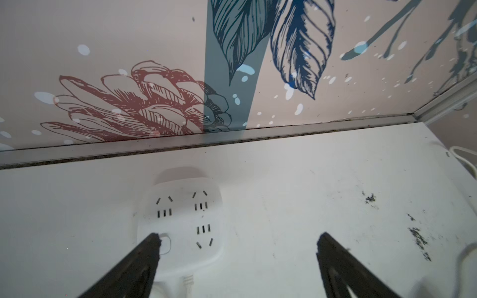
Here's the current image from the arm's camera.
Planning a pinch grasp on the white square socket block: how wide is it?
Approx. 9.4cm.
